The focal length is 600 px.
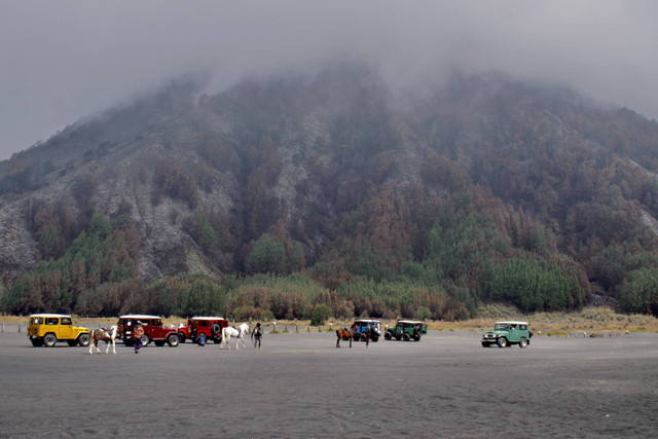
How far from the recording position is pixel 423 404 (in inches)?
644

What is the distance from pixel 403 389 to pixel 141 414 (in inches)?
347

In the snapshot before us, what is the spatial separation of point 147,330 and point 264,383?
2594 cm

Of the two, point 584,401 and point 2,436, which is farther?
point 584,401

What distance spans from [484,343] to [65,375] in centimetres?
3541

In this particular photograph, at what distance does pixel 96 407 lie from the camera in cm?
1506

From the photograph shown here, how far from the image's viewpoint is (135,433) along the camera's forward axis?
473 inches

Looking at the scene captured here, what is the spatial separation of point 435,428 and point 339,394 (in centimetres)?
554

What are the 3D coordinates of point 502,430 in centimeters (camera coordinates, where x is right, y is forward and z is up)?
(371, 1288, -451)

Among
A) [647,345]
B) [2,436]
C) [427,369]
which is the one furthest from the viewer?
[647,345]

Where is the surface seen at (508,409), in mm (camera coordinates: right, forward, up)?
(4676, 15688, -4957)

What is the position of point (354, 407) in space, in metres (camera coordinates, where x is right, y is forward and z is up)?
(0.65, 15.62, -4.88)

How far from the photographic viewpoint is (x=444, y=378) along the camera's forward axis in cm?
2297

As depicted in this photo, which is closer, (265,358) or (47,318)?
(265,358)

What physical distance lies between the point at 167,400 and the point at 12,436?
5154 mm

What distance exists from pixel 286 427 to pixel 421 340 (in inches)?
1950

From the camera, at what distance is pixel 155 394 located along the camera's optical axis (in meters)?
17.6

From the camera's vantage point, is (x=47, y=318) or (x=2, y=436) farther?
(x=47, y=318)

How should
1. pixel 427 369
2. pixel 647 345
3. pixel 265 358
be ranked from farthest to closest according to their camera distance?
pixel 647 345, pixel 265 358, pixel 427 369

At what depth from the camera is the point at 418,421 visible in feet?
45.5

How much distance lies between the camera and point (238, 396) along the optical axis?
17469 mm

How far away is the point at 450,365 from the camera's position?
1160 inches

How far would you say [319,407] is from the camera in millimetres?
15562
